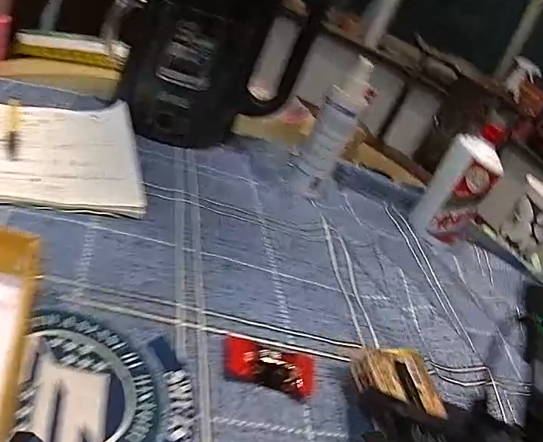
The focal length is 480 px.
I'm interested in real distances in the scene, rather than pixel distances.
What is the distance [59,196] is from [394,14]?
1.45 metres

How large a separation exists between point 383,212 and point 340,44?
109.4cm

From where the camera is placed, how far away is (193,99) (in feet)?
1.62

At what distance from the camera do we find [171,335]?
289 millimetres

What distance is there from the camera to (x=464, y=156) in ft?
1.86

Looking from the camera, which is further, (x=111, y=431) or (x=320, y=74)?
(x=320, y=74)

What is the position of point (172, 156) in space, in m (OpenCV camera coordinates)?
(-0.102, -0.070, 0.495)

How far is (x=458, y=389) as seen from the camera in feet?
1.24

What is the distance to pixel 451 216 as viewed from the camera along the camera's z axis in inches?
23.29

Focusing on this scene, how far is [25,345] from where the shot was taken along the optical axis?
0.23 meters

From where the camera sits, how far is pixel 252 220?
0.45 m

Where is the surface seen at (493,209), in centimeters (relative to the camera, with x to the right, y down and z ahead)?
(76.6, -6.8, 153.0)

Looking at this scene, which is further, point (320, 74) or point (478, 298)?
point (320, 74)

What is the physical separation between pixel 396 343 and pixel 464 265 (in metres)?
0.27

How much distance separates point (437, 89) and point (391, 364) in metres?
1.34

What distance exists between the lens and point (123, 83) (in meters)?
0.51

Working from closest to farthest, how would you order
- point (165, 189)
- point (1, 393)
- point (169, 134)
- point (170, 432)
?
1. point (1, 393)
2. point (170, 432)
3. point (165, 189)
4. point (169, 134)

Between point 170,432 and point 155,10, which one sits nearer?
point 170,432

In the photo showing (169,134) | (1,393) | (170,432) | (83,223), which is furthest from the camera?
(169,134)

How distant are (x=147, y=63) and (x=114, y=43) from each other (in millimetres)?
155

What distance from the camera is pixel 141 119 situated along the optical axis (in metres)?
0.50

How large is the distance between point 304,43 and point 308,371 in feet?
1.25

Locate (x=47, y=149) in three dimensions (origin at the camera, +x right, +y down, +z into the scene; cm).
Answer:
(-20.0, -7.2, 40.0)
